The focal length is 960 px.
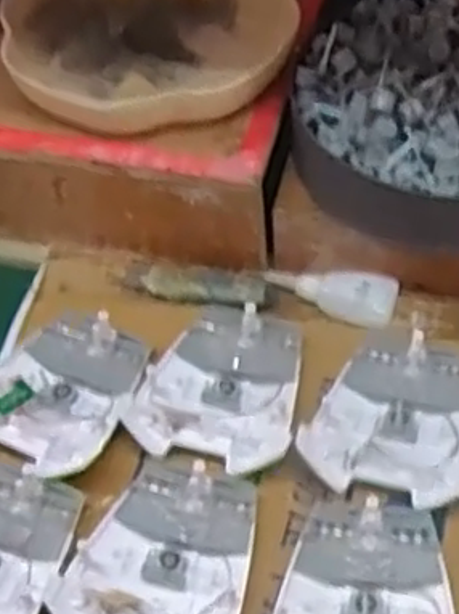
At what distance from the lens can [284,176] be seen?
0.634m

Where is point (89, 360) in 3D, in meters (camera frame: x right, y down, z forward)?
(-0.087, 0.033, 0.605)

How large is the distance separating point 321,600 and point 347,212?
0.235m

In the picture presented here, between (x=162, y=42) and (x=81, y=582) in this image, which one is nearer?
(x=81, y=582)

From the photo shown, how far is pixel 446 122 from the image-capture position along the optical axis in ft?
1.941

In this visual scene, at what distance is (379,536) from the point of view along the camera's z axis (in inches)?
20.33

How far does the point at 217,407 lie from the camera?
22.82 inches

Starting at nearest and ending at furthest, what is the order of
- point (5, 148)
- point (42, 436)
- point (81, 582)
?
point (81, 582), point (42, 436), point (5, 148)

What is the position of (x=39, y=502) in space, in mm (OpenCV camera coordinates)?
(-106, 109, 548)

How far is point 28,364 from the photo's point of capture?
598 millimetres

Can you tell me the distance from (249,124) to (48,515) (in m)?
0.274

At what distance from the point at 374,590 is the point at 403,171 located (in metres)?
0.245

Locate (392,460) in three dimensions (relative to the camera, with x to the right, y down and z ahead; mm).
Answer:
(93, 88, 544)

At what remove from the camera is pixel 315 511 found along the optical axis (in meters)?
0.539

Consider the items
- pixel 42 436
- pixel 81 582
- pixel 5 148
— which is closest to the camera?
pixel 81 582

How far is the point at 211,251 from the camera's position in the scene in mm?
654

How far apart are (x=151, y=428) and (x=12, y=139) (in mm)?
216

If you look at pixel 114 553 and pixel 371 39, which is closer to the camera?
pixel 114 553

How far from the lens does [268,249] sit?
25.58 inches

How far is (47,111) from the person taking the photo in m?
0.646

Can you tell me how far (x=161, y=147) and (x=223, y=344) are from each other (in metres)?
0.134

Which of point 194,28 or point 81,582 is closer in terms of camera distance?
point 81,582

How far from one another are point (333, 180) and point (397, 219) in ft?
0.154
